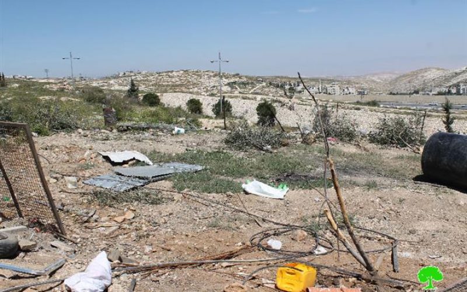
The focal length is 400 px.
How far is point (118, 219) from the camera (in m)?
5.219
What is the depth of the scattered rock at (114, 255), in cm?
396.9
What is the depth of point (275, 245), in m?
4.617
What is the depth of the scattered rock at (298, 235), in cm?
490.2
